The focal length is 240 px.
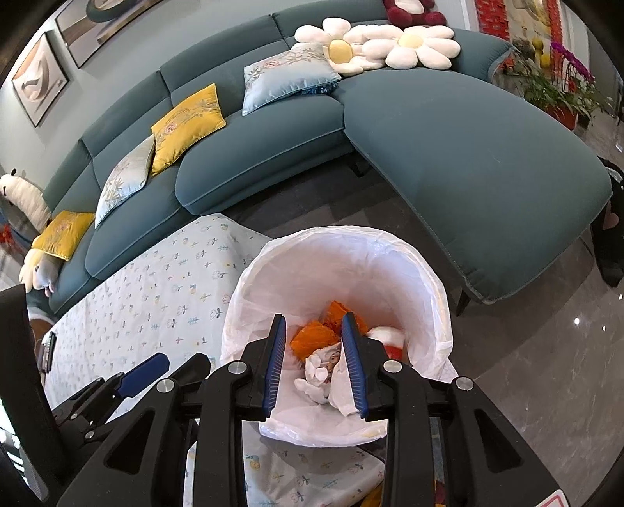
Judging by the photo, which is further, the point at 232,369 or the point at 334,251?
the point at 334,251

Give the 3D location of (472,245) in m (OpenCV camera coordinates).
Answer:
(0.278, -0.030, 0.358)

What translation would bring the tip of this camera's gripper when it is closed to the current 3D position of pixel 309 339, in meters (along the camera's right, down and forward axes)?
(-0.008, 0.090, 0.259)

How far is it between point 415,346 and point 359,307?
0.133 metres

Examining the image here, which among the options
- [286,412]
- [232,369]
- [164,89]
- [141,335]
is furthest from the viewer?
[164,89]

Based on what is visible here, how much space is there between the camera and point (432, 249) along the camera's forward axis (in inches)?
29.95

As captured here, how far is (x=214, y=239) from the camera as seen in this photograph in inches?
16.11

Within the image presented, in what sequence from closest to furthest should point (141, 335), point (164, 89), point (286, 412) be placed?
point (286, 412), point (141, 335), point (164, 89)

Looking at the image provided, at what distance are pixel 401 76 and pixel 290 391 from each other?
1.088 m

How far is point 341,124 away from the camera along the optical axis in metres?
0.759

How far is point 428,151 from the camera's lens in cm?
45.0

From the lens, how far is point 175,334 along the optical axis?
1.045 ft

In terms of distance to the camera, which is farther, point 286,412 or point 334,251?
point 334,251

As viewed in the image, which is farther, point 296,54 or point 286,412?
point 296,54

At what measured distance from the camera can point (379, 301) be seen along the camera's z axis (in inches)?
14.99

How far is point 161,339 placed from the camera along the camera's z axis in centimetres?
32.2

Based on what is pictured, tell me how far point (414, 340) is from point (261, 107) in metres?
0.978

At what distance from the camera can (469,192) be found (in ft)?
1.223

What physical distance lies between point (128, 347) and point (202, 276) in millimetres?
216

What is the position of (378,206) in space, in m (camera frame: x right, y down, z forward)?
(0.262, -0.224, 0.929)

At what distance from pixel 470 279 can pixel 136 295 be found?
2.141 feet

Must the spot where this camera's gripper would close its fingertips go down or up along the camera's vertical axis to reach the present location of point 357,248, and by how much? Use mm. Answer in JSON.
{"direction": "up", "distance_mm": 55}

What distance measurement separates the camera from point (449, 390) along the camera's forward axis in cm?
6.3

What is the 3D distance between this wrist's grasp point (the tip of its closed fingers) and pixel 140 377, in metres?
0.147

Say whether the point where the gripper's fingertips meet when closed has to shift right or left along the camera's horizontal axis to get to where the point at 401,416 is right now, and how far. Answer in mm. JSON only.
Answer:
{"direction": "right", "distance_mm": 23}

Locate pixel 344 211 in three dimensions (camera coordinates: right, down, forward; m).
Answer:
(0.128, -0.207, 0.966)

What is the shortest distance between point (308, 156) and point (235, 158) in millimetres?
268
